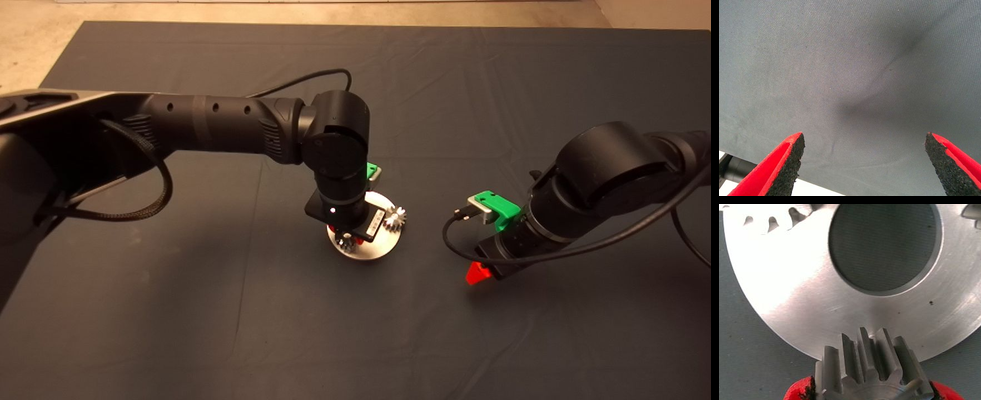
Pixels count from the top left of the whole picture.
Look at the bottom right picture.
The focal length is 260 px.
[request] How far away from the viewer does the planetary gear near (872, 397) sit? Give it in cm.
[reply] The planetary gear near (872, 397) has a depth from the camera of 8.0 centimetres.
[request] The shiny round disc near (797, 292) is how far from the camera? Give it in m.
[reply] Along the camera's viewing axis, the shiny round disc near (797, 292) is 0.120 metres out.
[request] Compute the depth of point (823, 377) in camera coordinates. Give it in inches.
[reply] From the viewpoint of this photo, point (823, 377) is 3.2 inches away.
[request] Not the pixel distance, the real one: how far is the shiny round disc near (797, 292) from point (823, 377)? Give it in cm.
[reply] Between the shiny round disc near (797, 292) and point (823, 377), the distance is 5.1 centimetres.
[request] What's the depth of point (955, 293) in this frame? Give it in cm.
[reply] Measured from the camera, point (955, 293) is 12.6 centimetres away.
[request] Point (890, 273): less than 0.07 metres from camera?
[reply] no
